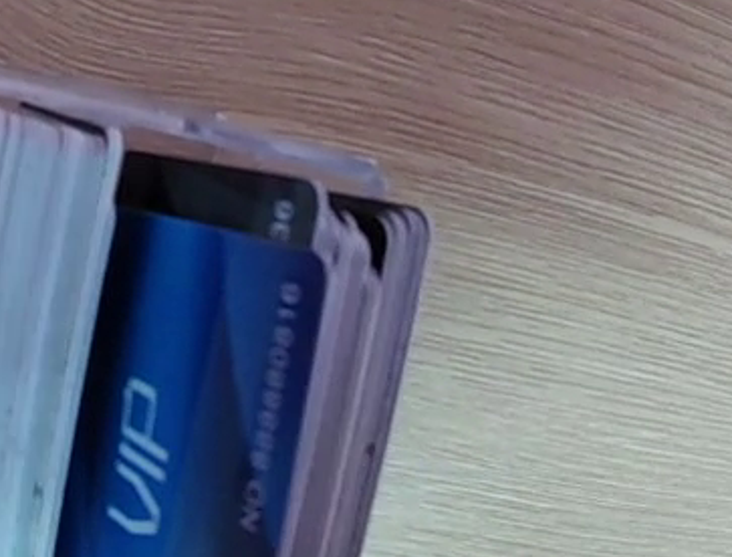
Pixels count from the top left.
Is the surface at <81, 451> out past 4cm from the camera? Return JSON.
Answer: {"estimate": true}
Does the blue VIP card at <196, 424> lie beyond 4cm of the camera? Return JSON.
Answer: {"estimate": true}
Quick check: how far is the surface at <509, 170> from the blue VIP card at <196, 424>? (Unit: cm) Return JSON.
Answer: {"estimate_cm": 9.7}
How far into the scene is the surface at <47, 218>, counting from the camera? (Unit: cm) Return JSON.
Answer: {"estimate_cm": 9.4}
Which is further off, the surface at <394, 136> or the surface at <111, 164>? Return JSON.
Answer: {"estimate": "surface at <394, 136>"}
